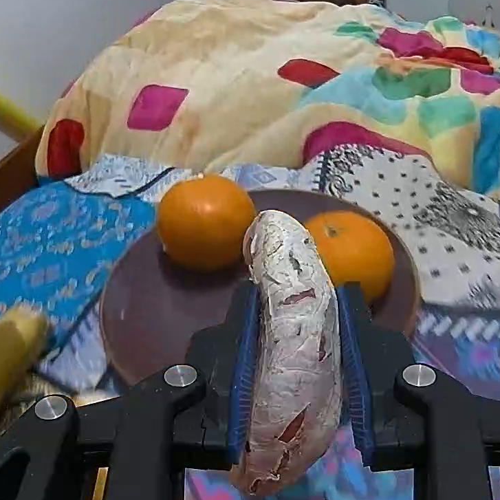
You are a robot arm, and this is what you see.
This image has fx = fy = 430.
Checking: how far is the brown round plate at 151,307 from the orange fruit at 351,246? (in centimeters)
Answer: Best guess: 13.3cm.
